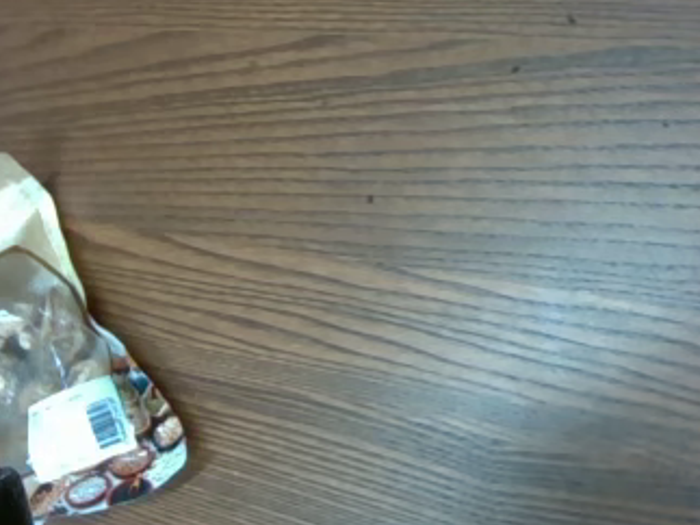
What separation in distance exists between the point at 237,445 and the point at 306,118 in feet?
0.579

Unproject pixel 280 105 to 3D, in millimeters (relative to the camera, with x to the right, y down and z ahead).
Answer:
(-38, -86, 385)

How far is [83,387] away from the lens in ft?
1.181

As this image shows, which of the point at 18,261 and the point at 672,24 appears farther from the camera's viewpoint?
the point at 18,261

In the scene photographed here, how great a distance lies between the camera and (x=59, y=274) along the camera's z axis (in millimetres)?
396

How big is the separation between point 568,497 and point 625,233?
12.1 cm

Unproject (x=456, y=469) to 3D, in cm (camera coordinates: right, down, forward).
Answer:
(5.0, 9.6, 32.8)

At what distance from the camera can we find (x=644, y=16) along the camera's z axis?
0.328m

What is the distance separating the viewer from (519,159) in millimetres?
339

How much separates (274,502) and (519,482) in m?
0.122

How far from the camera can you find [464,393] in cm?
33.2

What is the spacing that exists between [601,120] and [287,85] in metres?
0.167

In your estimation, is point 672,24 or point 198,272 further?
point 198,272

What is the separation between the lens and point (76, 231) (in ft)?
1.373

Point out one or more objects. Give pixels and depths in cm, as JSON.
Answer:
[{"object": "white barcode label", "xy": [81, 421], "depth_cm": 35.4}]

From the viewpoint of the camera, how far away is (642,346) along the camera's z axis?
30.9 centimetres

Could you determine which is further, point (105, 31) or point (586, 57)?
point (105, 31)

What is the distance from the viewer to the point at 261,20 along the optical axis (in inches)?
15.65
